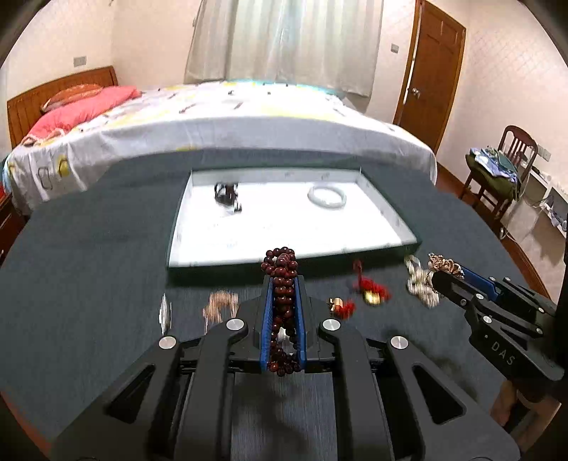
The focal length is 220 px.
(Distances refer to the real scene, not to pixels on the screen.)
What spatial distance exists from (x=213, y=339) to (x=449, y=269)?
0.180 metres

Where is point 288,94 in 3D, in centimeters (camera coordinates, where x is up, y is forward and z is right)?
(73.8, 103.8, 2.4)

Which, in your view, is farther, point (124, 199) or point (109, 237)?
point (124, 199)

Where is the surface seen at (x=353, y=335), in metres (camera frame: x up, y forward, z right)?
(-0.036, 0.065, 0.023)

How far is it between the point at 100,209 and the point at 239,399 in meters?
0.372

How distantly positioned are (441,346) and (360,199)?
0.280m

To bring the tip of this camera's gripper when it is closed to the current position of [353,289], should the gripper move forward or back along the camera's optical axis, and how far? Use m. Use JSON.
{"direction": "forward", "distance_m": 0.105}

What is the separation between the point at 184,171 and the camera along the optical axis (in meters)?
0.418

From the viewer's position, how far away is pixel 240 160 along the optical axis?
48.3 cm

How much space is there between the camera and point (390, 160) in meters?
0.613

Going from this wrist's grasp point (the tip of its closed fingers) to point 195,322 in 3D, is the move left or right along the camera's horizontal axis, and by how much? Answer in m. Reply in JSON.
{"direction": "left", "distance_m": 0.086}

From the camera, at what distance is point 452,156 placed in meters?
1.951

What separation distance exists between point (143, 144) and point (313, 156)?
492 millimetres

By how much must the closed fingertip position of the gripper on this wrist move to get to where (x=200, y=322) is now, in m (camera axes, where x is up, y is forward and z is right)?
(-0.055, 0.056, -0.081)

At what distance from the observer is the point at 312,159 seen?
0.526 metres

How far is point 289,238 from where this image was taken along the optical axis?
0.287 meters

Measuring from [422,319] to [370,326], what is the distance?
7.4 centimetres

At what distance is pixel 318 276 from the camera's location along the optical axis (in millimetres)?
245

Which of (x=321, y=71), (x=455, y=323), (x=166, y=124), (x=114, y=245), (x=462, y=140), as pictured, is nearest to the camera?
(x=455, y=323)

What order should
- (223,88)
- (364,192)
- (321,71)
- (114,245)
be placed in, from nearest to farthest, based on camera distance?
1. (114,245)
2. (364,192)
3. (223,88)
4. (321,71)

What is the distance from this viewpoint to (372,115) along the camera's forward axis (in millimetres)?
1855

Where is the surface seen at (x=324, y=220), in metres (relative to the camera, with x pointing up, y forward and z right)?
(0.013, 0.323, 0.060)

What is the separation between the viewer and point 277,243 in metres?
0.276

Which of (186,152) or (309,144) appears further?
(309,144)

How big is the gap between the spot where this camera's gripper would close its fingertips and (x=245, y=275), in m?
0.099

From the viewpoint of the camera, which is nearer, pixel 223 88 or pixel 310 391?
pixel 310 391

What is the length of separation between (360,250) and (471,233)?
1.158 feet
